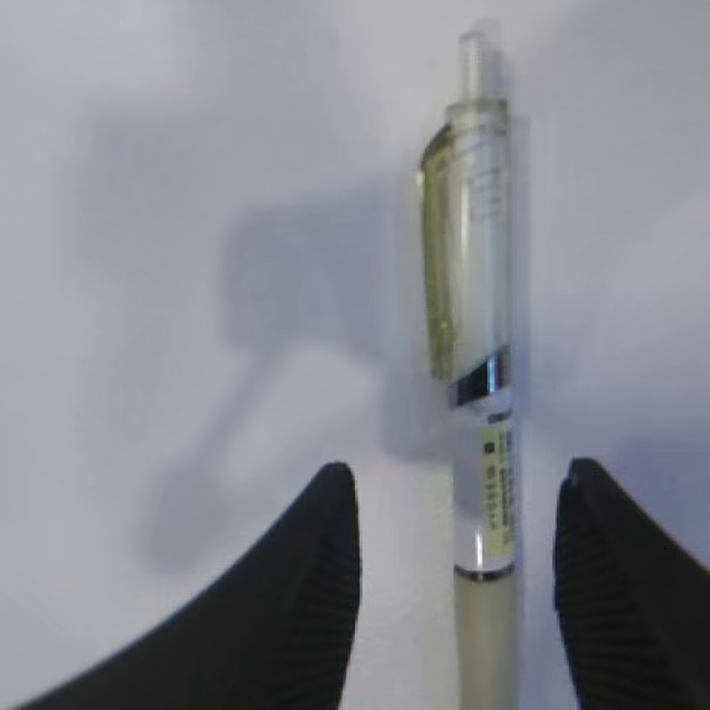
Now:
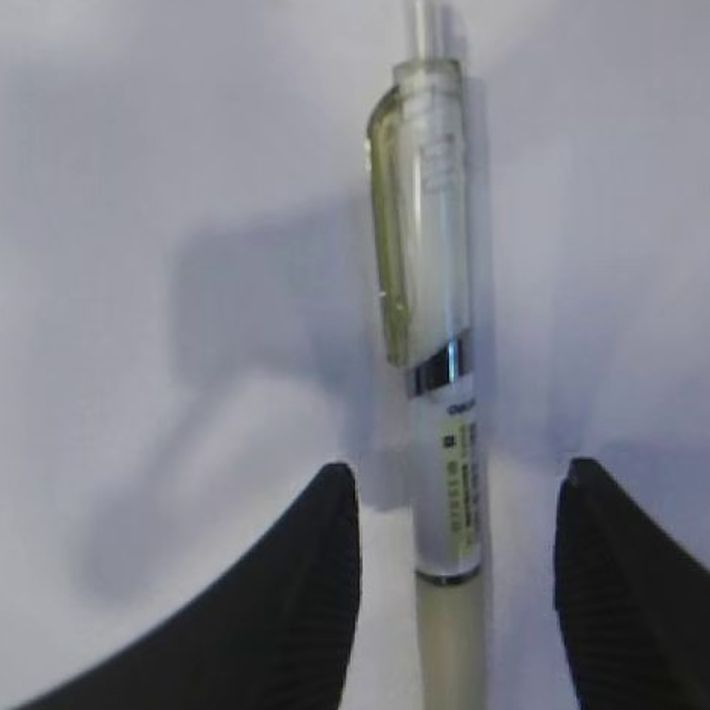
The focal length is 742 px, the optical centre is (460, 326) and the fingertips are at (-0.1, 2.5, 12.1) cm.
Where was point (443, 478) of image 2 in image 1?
[483, 481]
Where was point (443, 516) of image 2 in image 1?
[482, 517]
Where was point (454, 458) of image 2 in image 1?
[493, 463]
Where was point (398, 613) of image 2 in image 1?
[438, 606]
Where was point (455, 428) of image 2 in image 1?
[494, 436]
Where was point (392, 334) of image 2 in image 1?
[437, 351]
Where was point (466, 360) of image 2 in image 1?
[505, 373]
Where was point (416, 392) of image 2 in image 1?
[458, 402]
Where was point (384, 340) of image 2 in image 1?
[430, 354]
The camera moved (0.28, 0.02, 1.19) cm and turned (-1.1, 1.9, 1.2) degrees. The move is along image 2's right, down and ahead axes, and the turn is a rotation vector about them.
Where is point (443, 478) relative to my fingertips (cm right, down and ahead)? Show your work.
In image 1: (483, 481)
Lens distortion: small
With the camera's turn undone = (483, 481) rotated by (1.1, -1.9, -1.2) degrees = (461, 466)
Disparity in x = 461 - 443 = 18 px
Pixels from centre = 461 - 460 = 1 px
Depth = (focal length * move right - pixels from centre * move ahead) / disparity = (742 * 0.28 - 1 * 1.19) / 18 = (207.76 - 1.19) / 18 = 206.57 / 18 = 11.5 cm
Right of the camera = (x - centre x) * depth / focal length = (443 - 460) * 11.5 / 742 = -0.3 cm
Down from the camera = (y - centre y) * depth / focal length = (478 - 326) * 11.5 / 742 = 2.4 cm
Offset = (right, down, depth) - fingertips = (-0.3, 2.4, 11.5) - (-0.1, 2.5, 12.1) = (-0.2, -0.1, -0.6) cm
Between the fingers? yes
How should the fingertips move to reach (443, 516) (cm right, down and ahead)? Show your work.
In image 1: (482, 517)
Lens distortion: small
With the camera's turn undone = (482, 517) rotated by (1.1, -1.9, -1.2) degrees = (461, 502)
Disparity in x = 461 - 443 = 18 px
Pixels from centre = 461 - 460 = 1 px
Depth = (focal length * move right - pixels from centre * move ahead) / disparity = (742 * 0.28 - 1 * 1.19) / 18 = (207.76 - 1.19) / 18 = 206.57 / 18 = 11.5 cm
Right of the camera = (x - centre x) * depth / focal length = (443 - 460) * 11.5 / 742 = -0.3 cm
Down from the camera = (y - centre y) * depth / focal length = (516 - 326) * 11.5 / 742 = 2.9 cm
Offset = (right, down, depth) - fingertips = (-0.3, 2.9, 11.5) - (-0.1, 2.5, 12.1) = (-0.2, 0.4, -0.6) cm
Between the fingers? yes
